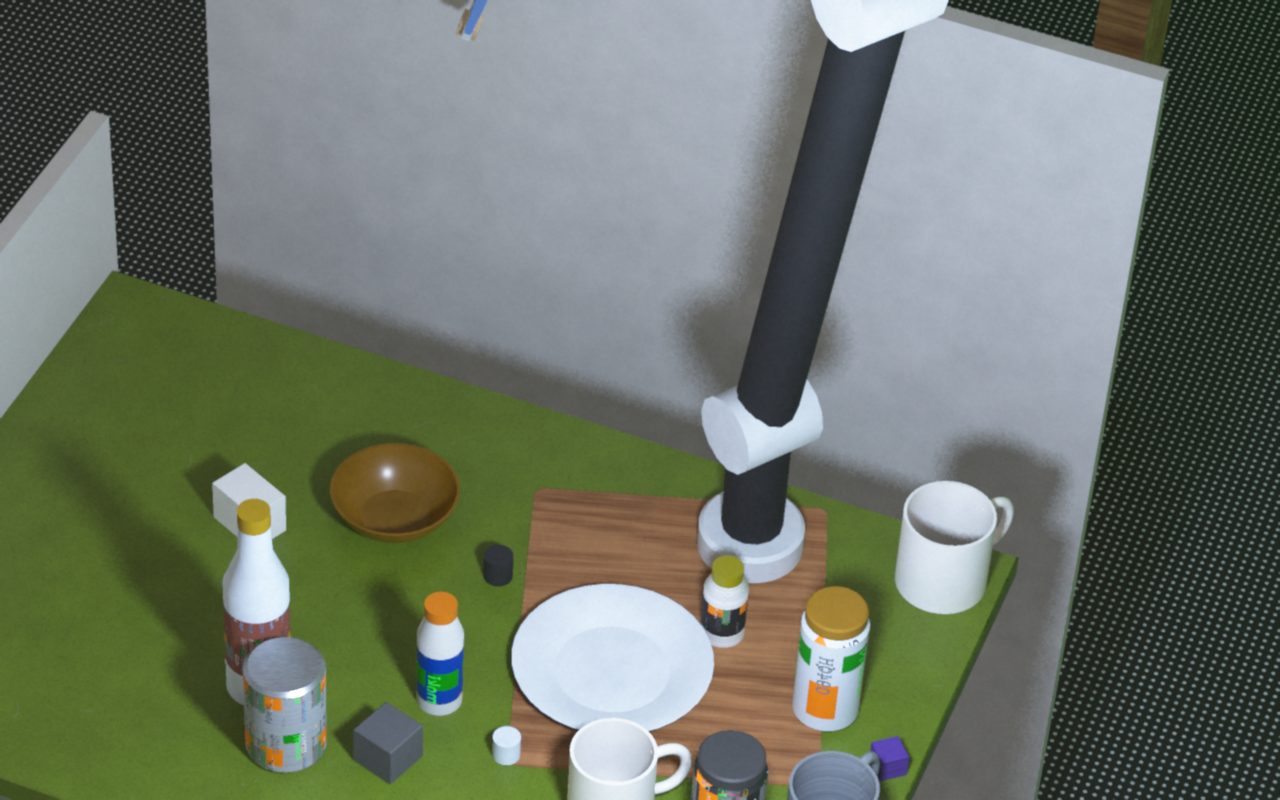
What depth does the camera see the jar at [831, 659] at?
approximately 3.59 m
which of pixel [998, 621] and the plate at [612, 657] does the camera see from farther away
pixel [998, 621]
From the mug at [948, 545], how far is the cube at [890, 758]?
approximately 0.30 m
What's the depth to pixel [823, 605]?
approximately 3.58 m
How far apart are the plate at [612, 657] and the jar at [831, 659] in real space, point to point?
approximately 0.24 m
